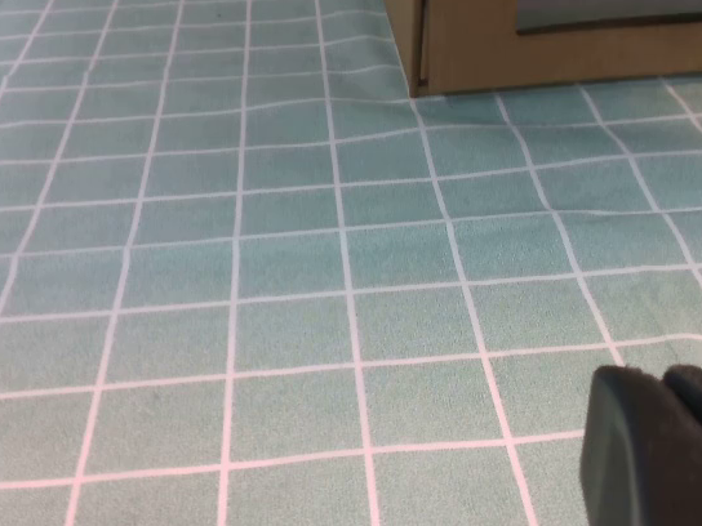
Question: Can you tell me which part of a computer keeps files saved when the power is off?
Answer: The storage drive

Question: Looking at this photo, what's the depth of the point at (x=472, y=31) (centimeters)? Answer in JSON.
Answer: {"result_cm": 40}

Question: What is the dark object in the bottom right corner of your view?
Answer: Part of my gripper

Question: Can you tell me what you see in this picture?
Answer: I see a blue-green cloth with a pale grid pattern, a brown box-like object at the top right, and part of my dark gripper at the bottom right.

Question: how far is it the point at (x=472, y=31) to point (x=225, y=121)
(Unit: centimeters) Answer in JSON.
Answer: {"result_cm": 14}

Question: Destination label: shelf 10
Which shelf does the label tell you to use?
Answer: Shelf 10

Question: What distance separates point (x=371, y=339) from the camera (centimeters)? Answer in JSON.
Answer: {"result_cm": 30}

Question: Which of the two, point (x=318, y=361) or point (x=489, y=146), is further from the camera? Answer in JSON.
Answer: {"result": "point (x=489, y=146)"}

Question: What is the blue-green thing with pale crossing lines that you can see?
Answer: It is a checked cloth spread over a surface.

